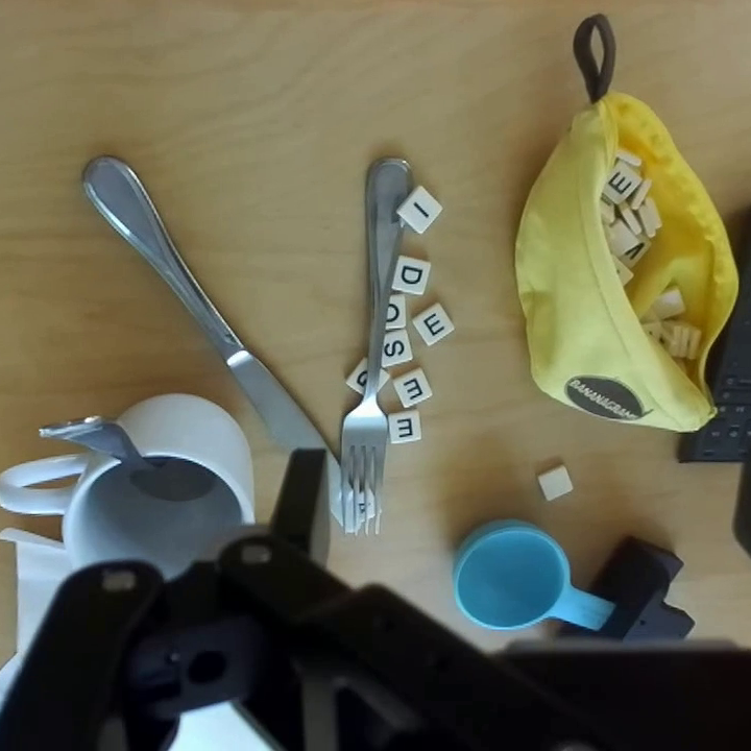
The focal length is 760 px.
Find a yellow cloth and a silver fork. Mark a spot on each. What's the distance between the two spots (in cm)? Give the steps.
Yellow cloth: pixel (604, 368), depth ≈ 41.7 cm
Silver fork: pixel (391, 173), depth ≈ 40.0 cm
Difference in the image plane ≈ 15.4 cm
Depth difference = 41.7 - 40.0 = 1.7 cm
Distance = √(difference in the image plane² + depth difference²) = √(15.4² + 1.7²) = 15.5 cm
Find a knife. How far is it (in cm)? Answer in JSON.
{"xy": [113, 186], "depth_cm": 37.9}
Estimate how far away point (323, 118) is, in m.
0.39
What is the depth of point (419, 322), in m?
0.43
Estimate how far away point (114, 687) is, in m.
0.09
